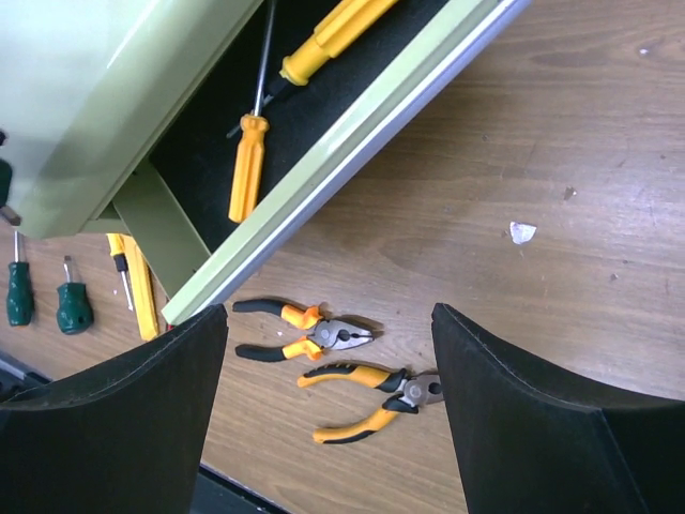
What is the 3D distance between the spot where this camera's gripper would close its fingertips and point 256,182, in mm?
148

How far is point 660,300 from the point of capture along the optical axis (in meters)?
0.251

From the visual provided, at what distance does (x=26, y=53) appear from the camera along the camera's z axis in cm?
20.7

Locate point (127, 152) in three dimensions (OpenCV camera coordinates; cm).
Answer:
(-11.7, -5.7, 22.4)

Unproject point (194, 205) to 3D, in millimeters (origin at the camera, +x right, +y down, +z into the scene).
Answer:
(-110, -40, 306)

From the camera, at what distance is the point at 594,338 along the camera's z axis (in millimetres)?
268

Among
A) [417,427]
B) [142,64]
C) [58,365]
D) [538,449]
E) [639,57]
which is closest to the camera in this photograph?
[538,449]

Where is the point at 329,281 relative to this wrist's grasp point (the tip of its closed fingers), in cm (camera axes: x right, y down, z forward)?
(-0.8, -0.1, 20.5)

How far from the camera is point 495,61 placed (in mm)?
286

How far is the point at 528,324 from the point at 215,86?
26.9 cm

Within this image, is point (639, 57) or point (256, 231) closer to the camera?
point (256, 231)

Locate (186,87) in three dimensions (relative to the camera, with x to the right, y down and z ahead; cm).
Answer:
(-8.0, -8.7, 21.1)

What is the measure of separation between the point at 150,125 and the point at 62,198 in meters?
0.064

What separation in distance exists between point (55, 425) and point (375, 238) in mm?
283

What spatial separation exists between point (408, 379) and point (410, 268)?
8.4 centimetres

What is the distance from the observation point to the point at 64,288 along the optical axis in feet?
1.615

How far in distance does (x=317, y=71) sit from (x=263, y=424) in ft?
1.017

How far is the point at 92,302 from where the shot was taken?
506 millimetres

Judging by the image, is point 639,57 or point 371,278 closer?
point 639,57

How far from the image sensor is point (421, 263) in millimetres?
317

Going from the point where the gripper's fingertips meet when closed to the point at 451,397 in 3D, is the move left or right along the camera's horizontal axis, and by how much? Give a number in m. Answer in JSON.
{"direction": "right", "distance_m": 0.037}

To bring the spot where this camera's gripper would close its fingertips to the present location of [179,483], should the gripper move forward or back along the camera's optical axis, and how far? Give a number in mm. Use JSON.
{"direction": "back", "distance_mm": 43}

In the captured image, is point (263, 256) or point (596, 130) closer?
point (263, 256)

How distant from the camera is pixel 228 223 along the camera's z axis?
29.2cm

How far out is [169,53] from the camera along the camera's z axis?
190mm

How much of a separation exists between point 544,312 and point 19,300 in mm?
623

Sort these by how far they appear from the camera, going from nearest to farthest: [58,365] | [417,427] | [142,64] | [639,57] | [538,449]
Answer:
[538,449]
[142,64]
[639,57]
[417,427]
[58,365]
